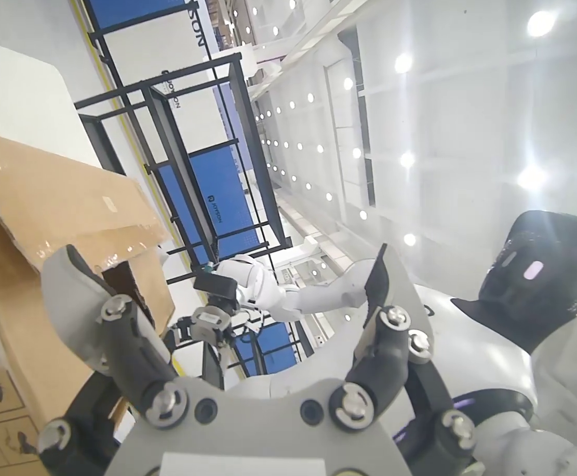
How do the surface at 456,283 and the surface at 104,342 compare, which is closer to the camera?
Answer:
surface at 104,342
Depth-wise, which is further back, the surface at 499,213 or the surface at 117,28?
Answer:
surface at 499,213
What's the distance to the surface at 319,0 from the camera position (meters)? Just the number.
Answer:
5.38
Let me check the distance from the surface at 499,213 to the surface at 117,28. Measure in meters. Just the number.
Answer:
5.87
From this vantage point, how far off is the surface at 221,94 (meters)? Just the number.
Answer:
2.61
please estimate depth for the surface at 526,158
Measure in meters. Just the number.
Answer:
3.91
